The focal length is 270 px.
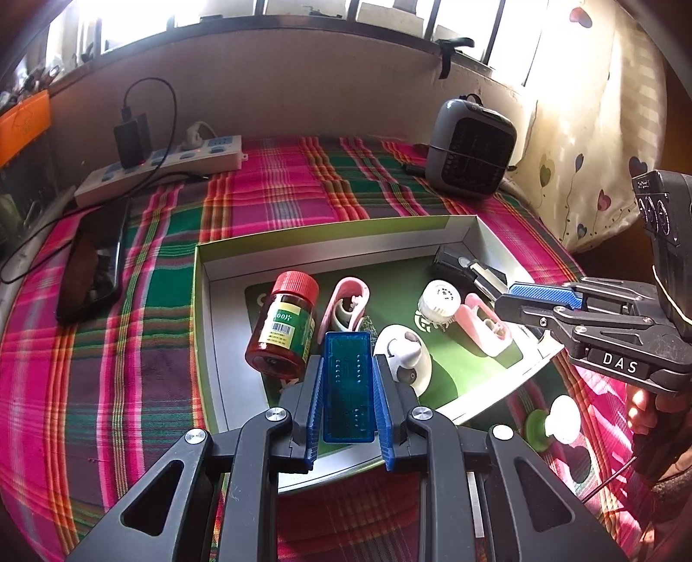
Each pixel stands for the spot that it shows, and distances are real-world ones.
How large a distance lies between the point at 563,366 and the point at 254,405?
247 millimetres

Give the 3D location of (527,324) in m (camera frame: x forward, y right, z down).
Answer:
(0.135, 0.111, 0.018)

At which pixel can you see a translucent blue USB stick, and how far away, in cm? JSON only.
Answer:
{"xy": [348, 389], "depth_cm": 11.7}

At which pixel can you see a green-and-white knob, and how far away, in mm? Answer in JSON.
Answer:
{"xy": [558, 422], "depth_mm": 110}

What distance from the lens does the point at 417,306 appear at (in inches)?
7.40

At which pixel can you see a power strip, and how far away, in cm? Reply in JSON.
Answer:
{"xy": [164, 164], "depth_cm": 24.2}

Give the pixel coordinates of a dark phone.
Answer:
[93,268]

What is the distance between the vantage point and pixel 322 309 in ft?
0.566

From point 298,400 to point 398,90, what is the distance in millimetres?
474

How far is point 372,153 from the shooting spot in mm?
371

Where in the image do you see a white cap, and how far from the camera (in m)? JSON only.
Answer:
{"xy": [439, 300], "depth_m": 0.170}

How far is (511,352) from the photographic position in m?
0.174

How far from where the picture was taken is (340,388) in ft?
0.384

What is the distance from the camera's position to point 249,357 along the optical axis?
12.3cm

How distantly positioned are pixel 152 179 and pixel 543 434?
0.457 meters

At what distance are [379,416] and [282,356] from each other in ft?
0.178

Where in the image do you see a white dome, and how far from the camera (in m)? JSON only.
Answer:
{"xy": [404, 354], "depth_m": 0.134}

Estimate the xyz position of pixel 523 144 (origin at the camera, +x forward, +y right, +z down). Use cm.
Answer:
(40.3, 37.8, -31.6)

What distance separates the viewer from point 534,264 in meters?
0.260

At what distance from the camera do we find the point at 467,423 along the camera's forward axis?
0.452ft

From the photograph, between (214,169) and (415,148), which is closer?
(214,169)

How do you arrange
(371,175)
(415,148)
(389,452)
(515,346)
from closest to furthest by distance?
(389,452) < (515,346) < (371,175) < (415,148)

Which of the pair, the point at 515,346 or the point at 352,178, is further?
the point at 352,178
